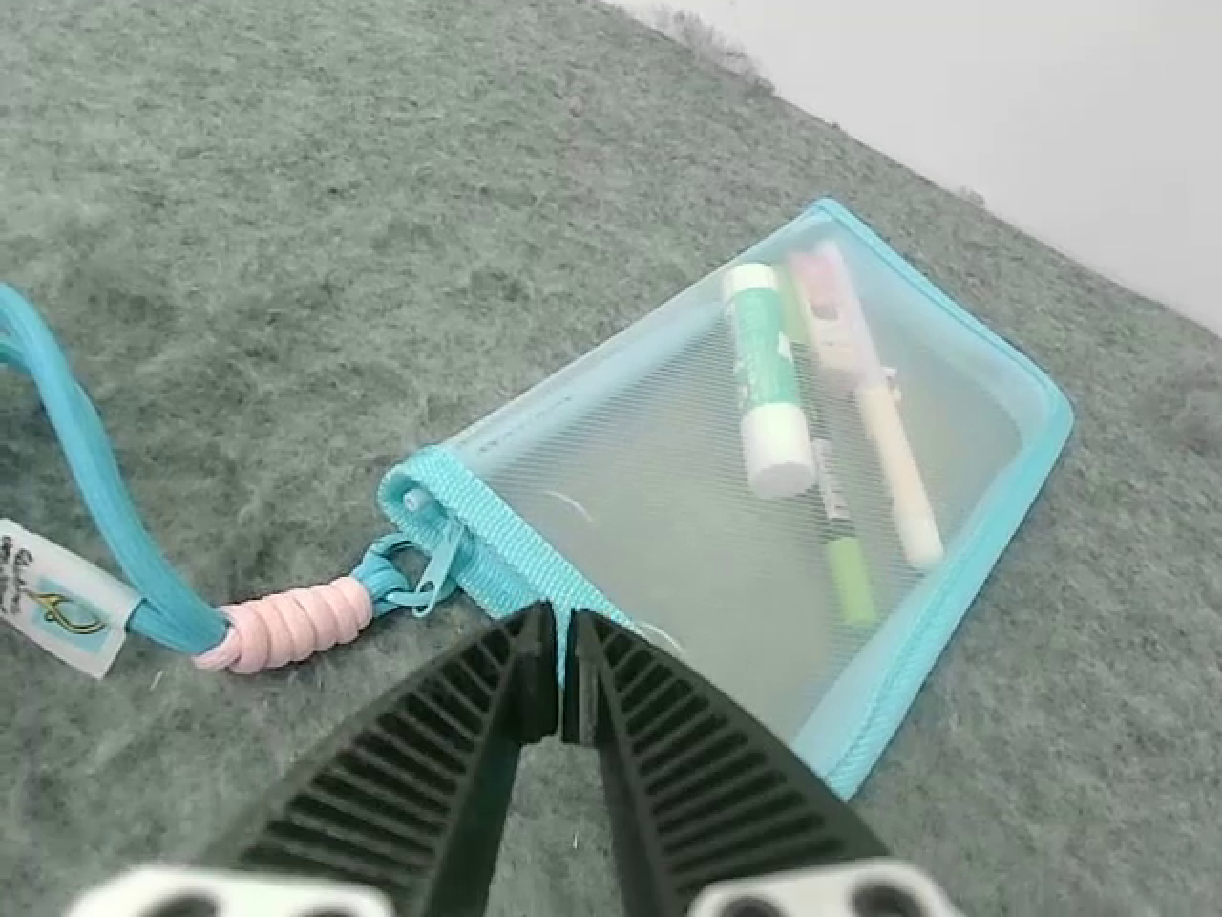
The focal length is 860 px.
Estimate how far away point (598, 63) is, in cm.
40.3
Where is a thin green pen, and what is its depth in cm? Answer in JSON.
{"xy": [841, 562], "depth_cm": 28.1}
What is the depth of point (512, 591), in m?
0.217
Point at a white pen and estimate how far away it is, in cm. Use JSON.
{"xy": [896, 469], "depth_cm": 31.4}
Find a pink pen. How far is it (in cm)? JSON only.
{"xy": [831, 308], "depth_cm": 35.9}
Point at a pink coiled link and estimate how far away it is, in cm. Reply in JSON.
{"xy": [289, 623], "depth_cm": 20.2}
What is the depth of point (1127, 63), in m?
0.407
